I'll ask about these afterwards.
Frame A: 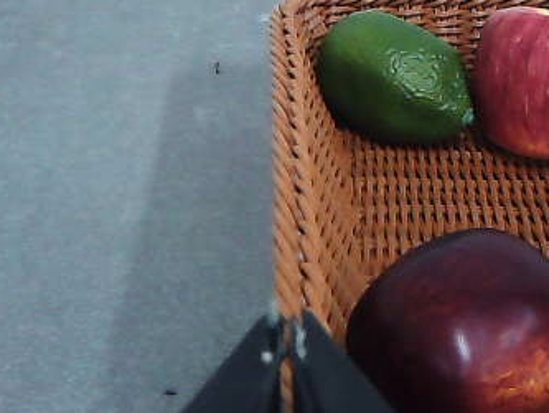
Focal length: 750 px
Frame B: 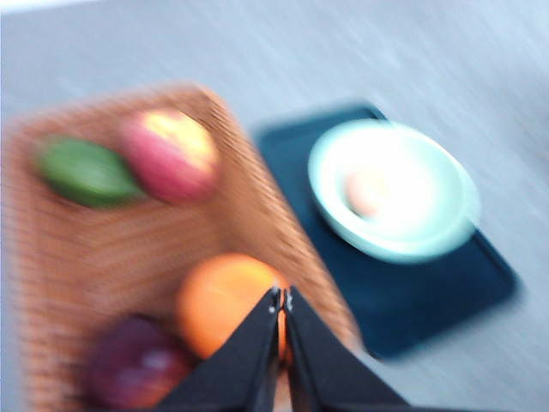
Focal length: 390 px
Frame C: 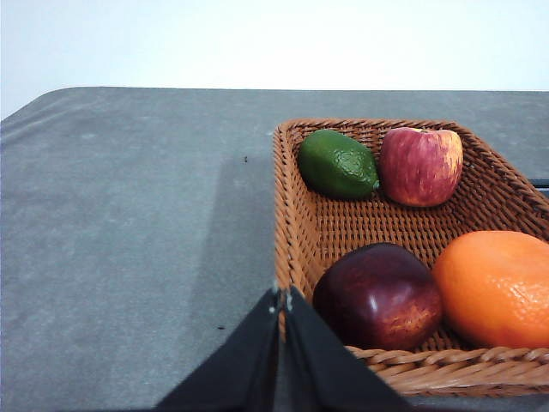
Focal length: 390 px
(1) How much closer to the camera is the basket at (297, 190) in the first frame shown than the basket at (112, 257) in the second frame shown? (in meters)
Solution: 0.085 m
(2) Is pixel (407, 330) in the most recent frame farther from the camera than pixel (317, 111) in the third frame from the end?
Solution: nope
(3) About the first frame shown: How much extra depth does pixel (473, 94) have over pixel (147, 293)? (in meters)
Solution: 0.049 m
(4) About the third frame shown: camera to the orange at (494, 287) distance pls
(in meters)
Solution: 0.203 m
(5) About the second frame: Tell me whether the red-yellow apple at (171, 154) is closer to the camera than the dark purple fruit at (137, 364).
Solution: nope
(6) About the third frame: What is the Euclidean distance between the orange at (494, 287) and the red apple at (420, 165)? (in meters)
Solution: 0.143 m
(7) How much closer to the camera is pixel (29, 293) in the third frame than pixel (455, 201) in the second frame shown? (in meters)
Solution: 0.078 m
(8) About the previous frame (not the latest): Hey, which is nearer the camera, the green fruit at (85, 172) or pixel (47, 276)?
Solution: pixel (47, 276)
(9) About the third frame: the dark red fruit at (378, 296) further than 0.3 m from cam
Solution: nope
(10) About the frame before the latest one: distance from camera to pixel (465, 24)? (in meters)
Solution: 0.635 m
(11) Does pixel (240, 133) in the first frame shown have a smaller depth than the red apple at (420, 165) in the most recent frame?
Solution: nope
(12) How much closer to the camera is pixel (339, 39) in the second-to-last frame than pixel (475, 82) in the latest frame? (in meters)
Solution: 0.126 m
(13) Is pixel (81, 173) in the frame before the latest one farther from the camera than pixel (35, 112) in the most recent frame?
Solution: nope
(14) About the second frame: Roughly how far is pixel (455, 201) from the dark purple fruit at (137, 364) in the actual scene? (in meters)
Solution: 0.290 m
